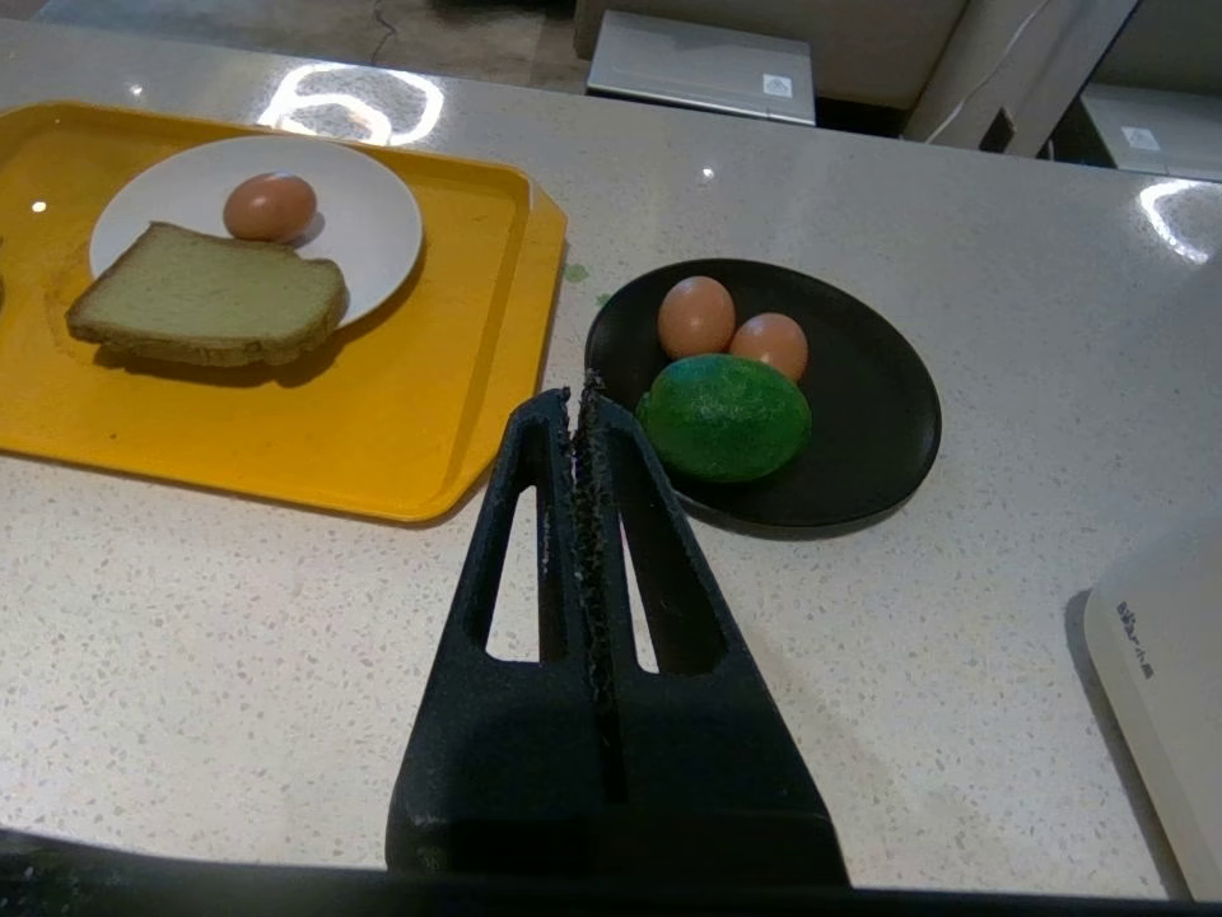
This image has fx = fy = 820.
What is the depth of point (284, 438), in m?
0.44
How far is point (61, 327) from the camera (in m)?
0.48
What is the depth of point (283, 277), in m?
0.48
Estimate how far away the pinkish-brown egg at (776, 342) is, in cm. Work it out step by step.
Physical size ≈ 3.8 cm
Opposite edges: (741, 327), (807, 356)
Apparent size = √((807 − 741)² + (356 − 327)²) = 72 px
Distance = focal length × physical size ÷ apparent size = 820 × 3.8 ÷ 72 = 43.3 cm
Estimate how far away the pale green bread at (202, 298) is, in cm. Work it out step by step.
Physical size ≈ 13.9 cm
Opposite edges: (95, 279), (338, 324)
Apparent size = √((338 − 95)² + (324 − 279)²) = 247 px
Distance = focal length × physical size ÷ apparent size = 820 × 13.9 ÷ 247 = 46.1 cm
